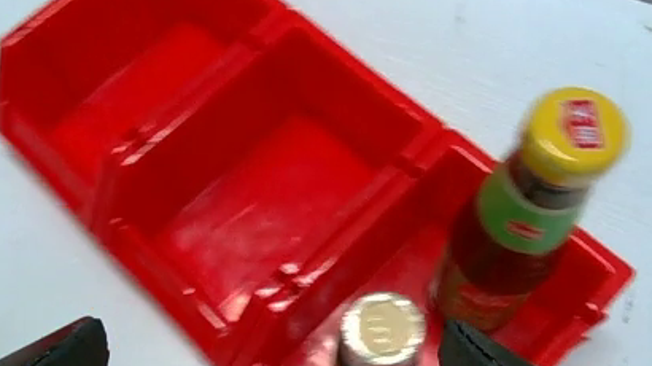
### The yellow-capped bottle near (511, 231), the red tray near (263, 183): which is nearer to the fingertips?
Should be the yellow-capped bottle.

